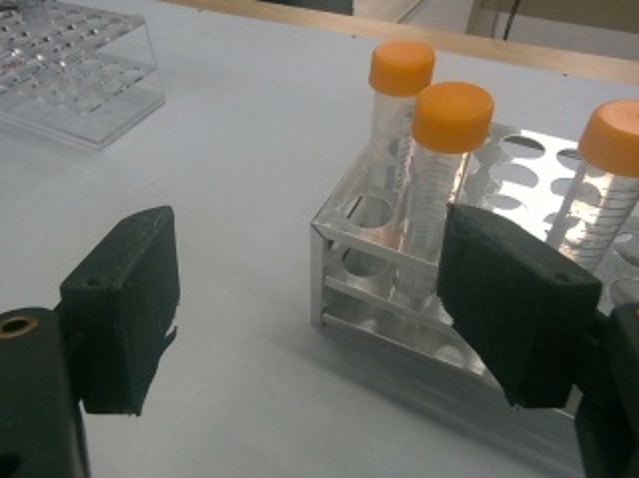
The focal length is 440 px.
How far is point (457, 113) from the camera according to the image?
0.394 feet

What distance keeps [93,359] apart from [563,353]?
79 millimetres

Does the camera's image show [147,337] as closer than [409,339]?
Yes

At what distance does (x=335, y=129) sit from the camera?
343mm

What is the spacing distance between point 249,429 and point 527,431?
4.66 inches

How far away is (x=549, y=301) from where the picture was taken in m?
0.074

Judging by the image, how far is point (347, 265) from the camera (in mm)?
192

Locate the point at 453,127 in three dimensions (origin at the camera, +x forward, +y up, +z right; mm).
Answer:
(120, 30, 36)

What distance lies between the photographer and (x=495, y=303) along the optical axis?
8.7cm

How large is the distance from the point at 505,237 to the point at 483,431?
136 mm

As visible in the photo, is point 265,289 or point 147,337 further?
point 265,289

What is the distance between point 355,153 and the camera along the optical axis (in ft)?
1.061

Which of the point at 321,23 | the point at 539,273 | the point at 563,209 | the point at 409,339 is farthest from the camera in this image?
the point at 321,23

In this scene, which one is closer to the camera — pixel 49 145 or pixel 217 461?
pixel 217 461

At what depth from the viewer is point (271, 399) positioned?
7.70 inches

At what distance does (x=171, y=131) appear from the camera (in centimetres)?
33.9

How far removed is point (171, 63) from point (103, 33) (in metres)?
0.126

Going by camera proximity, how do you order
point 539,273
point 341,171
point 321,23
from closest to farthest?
point 539,273, point 341,171, point 321,23

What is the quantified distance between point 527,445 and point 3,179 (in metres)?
0.358

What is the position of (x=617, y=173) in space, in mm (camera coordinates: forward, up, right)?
(116, 17, 75)

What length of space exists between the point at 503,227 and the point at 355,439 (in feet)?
0.424

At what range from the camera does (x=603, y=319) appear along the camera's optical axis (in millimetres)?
76

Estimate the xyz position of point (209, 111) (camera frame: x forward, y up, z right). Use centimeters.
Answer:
(35.9, 10.8, -9.3)
